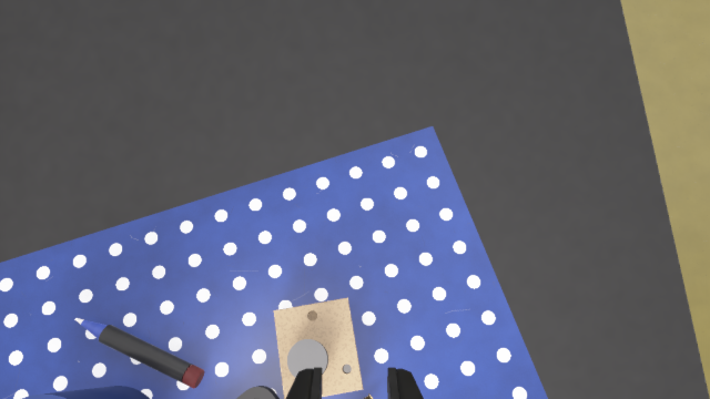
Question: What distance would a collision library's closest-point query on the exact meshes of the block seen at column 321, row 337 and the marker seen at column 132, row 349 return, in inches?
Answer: 2.5 inches

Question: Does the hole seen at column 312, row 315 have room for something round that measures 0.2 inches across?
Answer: yes

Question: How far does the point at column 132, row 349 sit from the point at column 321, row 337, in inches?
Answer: 6.0 inches

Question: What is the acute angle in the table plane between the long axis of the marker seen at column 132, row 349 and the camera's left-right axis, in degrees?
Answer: 24°

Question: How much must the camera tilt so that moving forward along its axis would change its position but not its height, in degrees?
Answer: 73°

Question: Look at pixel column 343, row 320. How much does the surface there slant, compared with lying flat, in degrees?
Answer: 0°

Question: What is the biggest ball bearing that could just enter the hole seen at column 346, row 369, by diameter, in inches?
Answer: 0.3 inches

